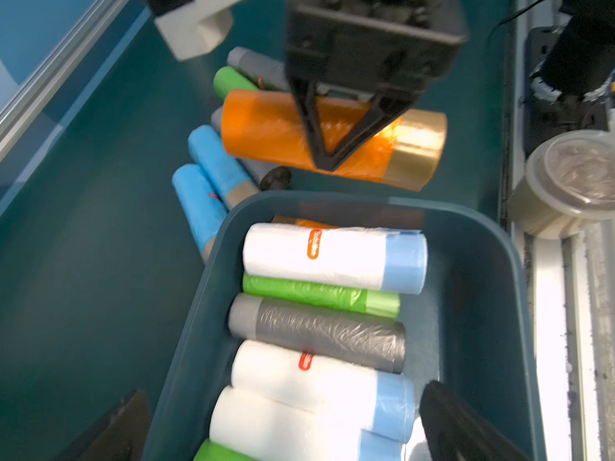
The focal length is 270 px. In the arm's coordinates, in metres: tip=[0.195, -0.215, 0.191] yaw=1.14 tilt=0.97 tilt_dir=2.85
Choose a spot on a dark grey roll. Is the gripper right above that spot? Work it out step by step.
Dark grey roll: pixel (355, 338)
Spot straight below the gripper: (314, 389)
Error right in the image: about 0.037 m
Error up in the image: about 0.035 m
Image right, in the arm's axes = (cos(yaw), sin(yaw)) = (cos(1.14), sin(1.14)) = (0.418, 0.909)
Image up, in the arm's axes = (-sin(yaw), cos(yaw)) = (-0.909, 0.418)
Move = error right * image right + error up * image up = 0.037 * (0.418, 0.909) + 0.035 * (-0.909, 0.418) = (-0.016, 0.048) m
New position = tip + move = (0.195, -0.215) + (-0.016, 0.048) = (0.179, -0.167) m
Distance to move = sqrt((-0.016)^2 + 0.048^2) = 0.051 m
Lined up (within 0.02 m)? 0.051 >= 0.02, so no
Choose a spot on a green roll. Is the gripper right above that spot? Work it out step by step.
Green roll: pixel (363, 301)
Spot straight below the gripper: (314, 389)
Error right in the image: about 0.047 m
Error up in the image: about 0.062 m
Image right, in the arm's axes = (cos(yaw), sin(yaw)) = (cos(1.14), sin(1.14)) = (0.418, 0.909)
Image up, in the arm's axes = (-sin(yaw), cos(yaw)) = (-0.909, 0.418)
Move = error right * image right + error up * image up = 0.047 * (0.418, 0.909) + 0.062 * (-0.909, 0.418) = (-0.037, 0.069) m
New position = tip + move = (0.195, -0.215) + (-0.037, 0.069) = (0.158, -0.146) m
Distance to move = sqrt((-0.037)^2 + 0.069^2) = 0.078 m
Lined up (within 0.02 m)? 0.078 >= 0.02, so no
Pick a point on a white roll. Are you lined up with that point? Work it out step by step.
White roll: pixel (262, 428)
Spot straight below the gripper: (314, 389)
Error right in the image: about -0.043 m
Error up in the image: about -0.025 m
Image right, in the arm's axes = (cos(yaw), sin(yaw)) = (cos(1.14), sin(1.14)) = (0.418, 0.909)
Image up, in the arm's axes = (-sin(yaw), cos(yaw)) = (-0.909, 0.418)
Move = error right * image right + error up * image up = -0.043 * (0.418, 0.909) + (-0.025) * (-0.909, 0.418) = (0.005, -0.050) m
New position = tip + move = (0.195, -0.215) + (0.005, -0.050) = (0.200, -0.265) m
Distance to move = sqrt(0.005^2 + (-0.050)^2) = 0.050 m
Lined up (within 0.02 m)? 0.050 >= 0.02, so no
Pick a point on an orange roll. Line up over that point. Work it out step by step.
Orange roll: pixel (262, 127)
Spot straight below the gripper: (314, 389)
Error right in the image: about -0.016 m
Error up in the image: about 0.153 m
Image right, in the arm's axes = (cos(yaw), sin(yaw)) = (cos(1.14), sin(1.14)) = (0.418, 0.909)
Image up, in the arm's axes = (-sin(yaw), cos(yaw)) = (-0.909, 0.418)
Move = error right * image right + error up * image up = -0.016 * (0.418, 0.909) + 0.153 * (-0.909, 0.418) = (-0.146, 0.049) m
New position = tip + move = (0.195, -0.215) + (-0.146, 0.049) = (0.049, -0.166) m
Distance to move = sqrt((-0.146)^2 + 0.049^2) = 0.154 m
Lined up already (within 0.02 m)? 0.154 >= 0.02, so no
